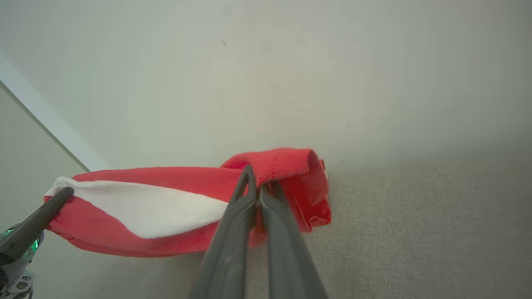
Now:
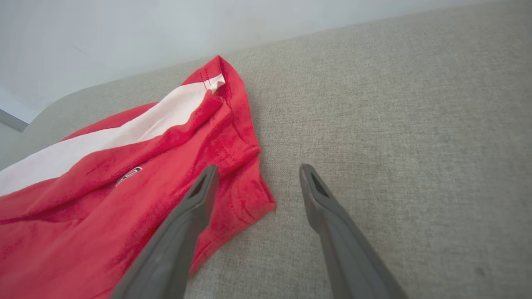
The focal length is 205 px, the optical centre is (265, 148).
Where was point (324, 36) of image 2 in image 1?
[343, 179]
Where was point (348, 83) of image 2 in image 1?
[354, 224]
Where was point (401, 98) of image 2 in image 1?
[386, 241]
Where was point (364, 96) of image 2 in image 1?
[363, 236]
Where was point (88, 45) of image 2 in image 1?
[183, 152]
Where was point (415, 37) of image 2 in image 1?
[403, 188]
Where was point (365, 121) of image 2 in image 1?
[361, 256]
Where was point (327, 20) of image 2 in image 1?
[355, 143]
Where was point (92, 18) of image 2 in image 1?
[190, 138]
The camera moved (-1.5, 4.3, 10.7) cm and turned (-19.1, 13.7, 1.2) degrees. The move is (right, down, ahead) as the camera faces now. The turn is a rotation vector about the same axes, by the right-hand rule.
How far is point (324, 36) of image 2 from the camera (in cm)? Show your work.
In image 1: (343, 179)
Lens distortion: small
With the camera's turn undone = (343, 179) rotated by (19.1, -13.7, -1.2) degrees = (290, 109)
Disparity in y = 109 - 36 = 73 px
Pixels from centre = 109 - 148 = -39 px
Depth = (focal length * move down - pixels from centre * move ahead) / disparity = (205 * 4.3 - (-39) * 10.7) / 73 = (881.5 - (-417.3)) / 73 = 1298.8 / 73 = 17.8 cm
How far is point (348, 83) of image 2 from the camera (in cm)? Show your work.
In image 1: (354, 224)
Lens distortion: small
With the camera's turn undone = (354, 224) rotated by (19.1, -13.7, -1.2) degrees = (297, 149)
Disparity in y = 149 - 83 = 66 px
Pixels from centre = 149 - 148 = 1 px
Depth = (focal length * move down - pixels from centre * move ahead) / disparity = (205 * 4.3 - 1 * 10.7) / 66 = (881.5 - 10.7) / 66 = 870.8 / 66 = 13.2 cm
